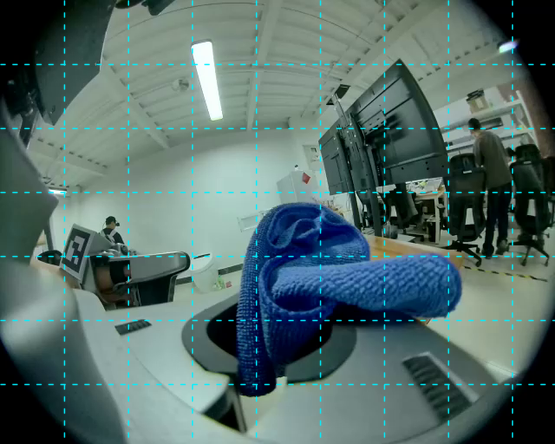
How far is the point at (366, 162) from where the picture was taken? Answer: 0.70 m
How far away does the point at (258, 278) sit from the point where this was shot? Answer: 0.07 m
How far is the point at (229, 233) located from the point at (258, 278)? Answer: 2.51 m
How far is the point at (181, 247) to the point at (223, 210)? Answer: 1.12 m
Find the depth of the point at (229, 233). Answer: 2.41 m
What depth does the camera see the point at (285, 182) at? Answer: 2.23 m
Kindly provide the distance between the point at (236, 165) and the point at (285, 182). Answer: 1.01 m
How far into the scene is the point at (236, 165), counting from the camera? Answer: 2.36 m
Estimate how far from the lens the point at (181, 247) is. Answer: 2.21 m
